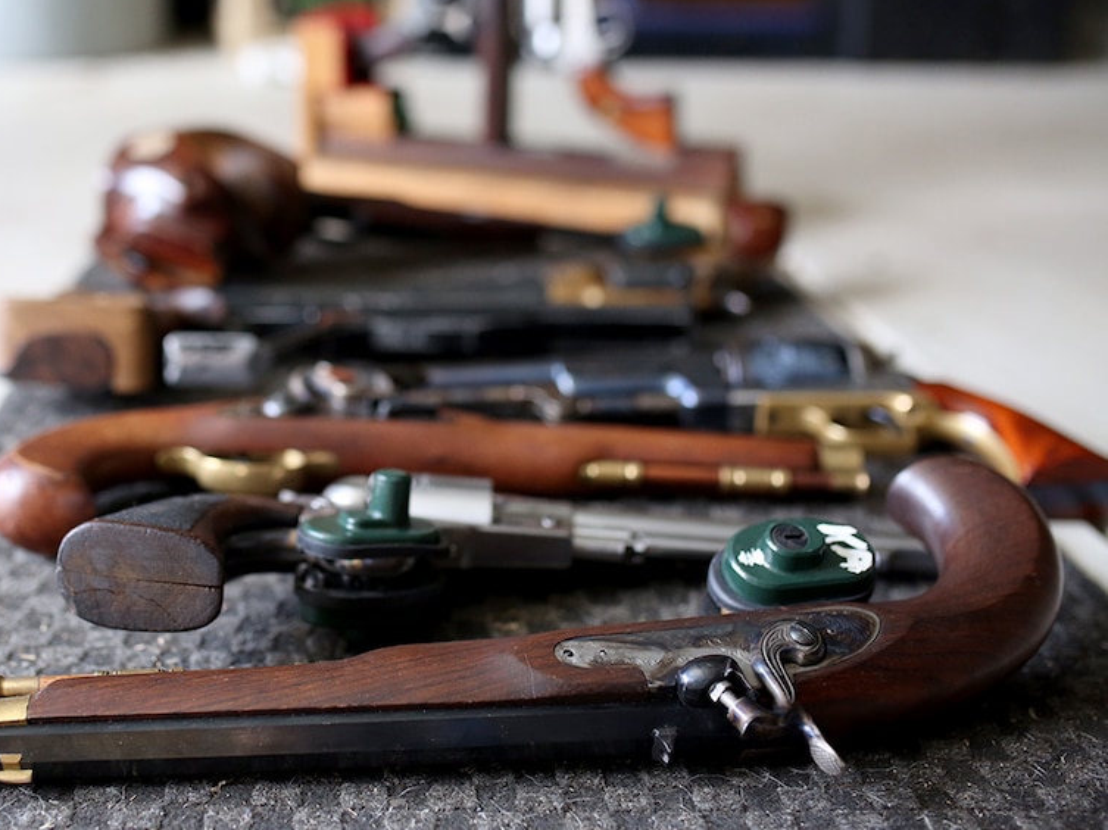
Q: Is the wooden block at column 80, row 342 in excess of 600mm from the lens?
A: Yes
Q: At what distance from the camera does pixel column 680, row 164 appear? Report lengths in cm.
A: 142cm
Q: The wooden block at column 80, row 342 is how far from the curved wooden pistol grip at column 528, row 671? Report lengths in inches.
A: 16in
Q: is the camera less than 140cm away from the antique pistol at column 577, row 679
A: Yes
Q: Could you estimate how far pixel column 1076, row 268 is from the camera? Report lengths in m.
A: 1.43m
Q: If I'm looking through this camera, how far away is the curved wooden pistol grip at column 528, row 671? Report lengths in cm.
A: 74cm
